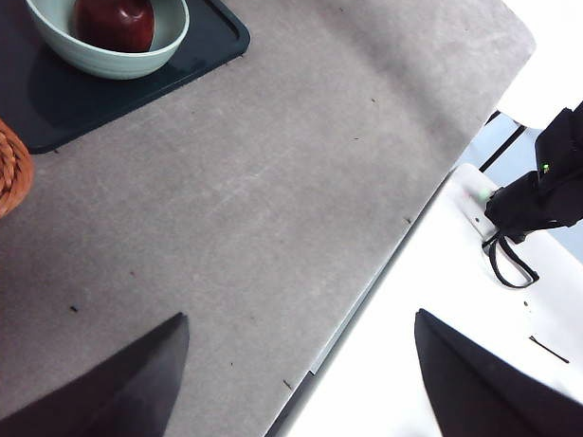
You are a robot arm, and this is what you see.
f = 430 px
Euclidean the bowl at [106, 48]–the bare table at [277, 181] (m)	0.178
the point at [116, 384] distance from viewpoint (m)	0.085
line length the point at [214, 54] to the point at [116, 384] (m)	0.408
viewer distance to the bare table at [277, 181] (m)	0.408
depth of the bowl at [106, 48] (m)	0.352
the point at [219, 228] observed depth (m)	0.361
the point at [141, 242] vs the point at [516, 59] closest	point at [141, 242]
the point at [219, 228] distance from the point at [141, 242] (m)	0.062
